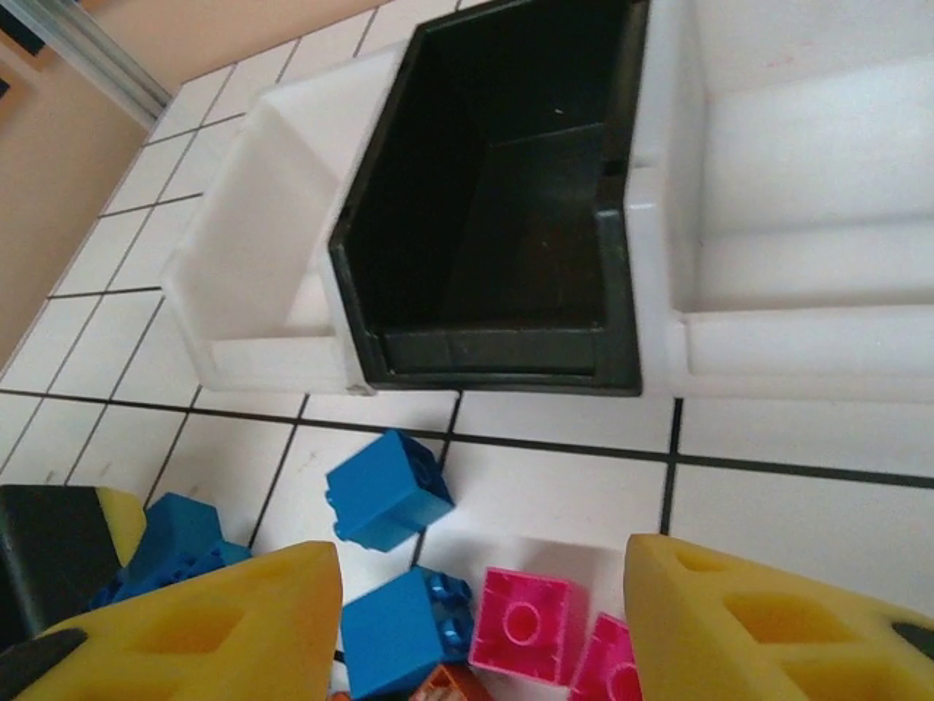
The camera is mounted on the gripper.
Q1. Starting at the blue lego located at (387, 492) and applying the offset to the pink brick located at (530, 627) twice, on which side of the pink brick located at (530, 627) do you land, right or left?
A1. Right.

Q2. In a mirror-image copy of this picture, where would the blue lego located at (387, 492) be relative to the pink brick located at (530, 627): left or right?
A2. Right.

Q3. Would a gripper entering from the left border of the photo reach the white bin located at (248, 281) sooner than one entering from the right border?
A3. Yes.

